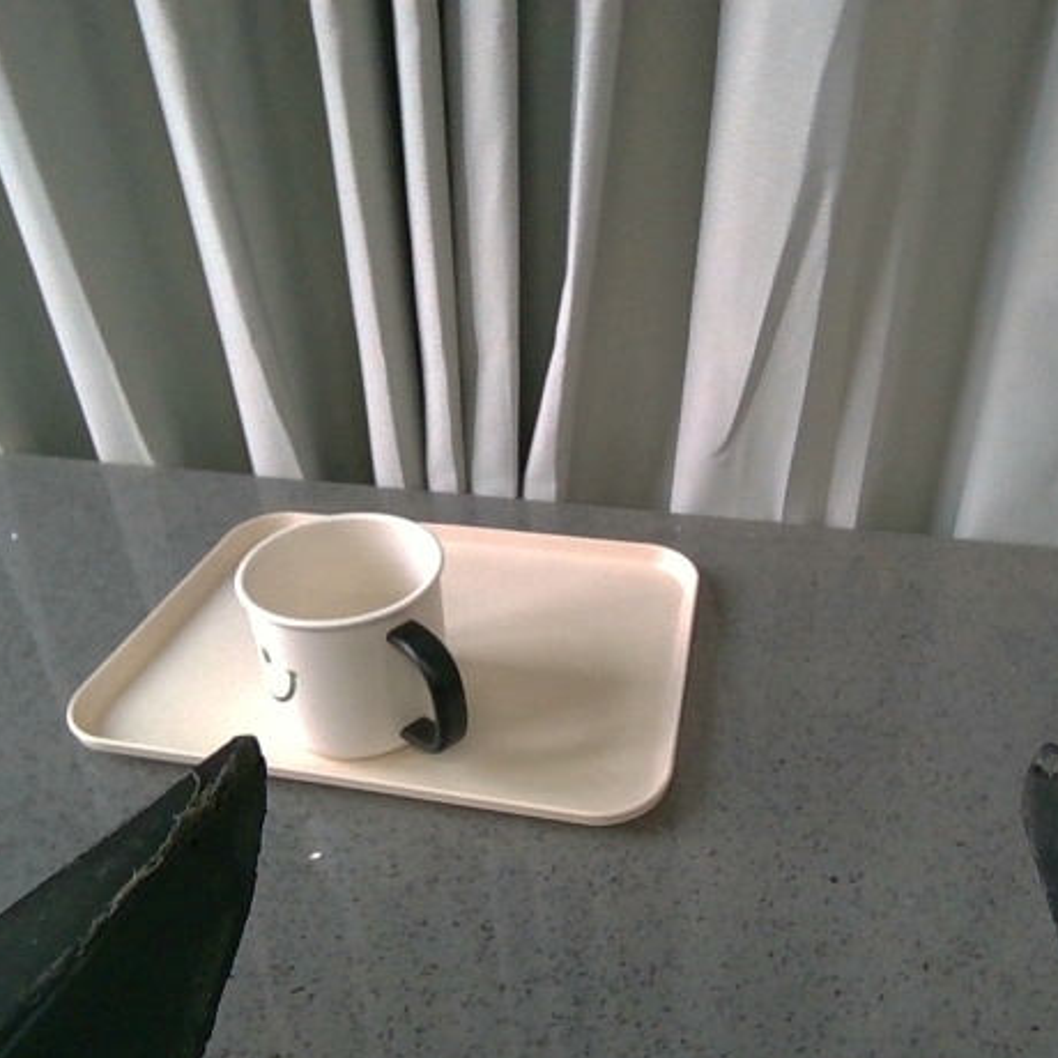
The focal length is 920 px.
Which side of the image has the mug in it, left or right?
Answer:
Left.
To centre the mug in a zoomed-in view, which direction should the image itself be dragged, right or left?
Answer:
Right.
